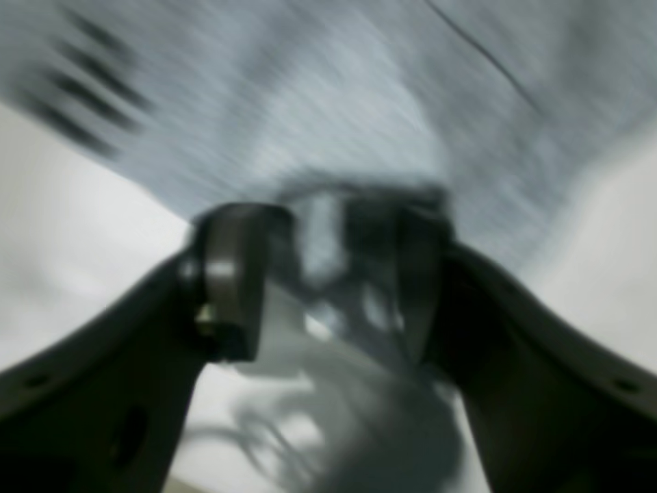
In camera coordinates, pixel (470, 274) has a depth of 8.3 cm.
Looking at pixel (428, 47) and pixel (397, 387), the camera sits closer to pixel (428, 47).
The distance of pixel (235, 60) from pixel (79, 278) is about 11.2 cm.
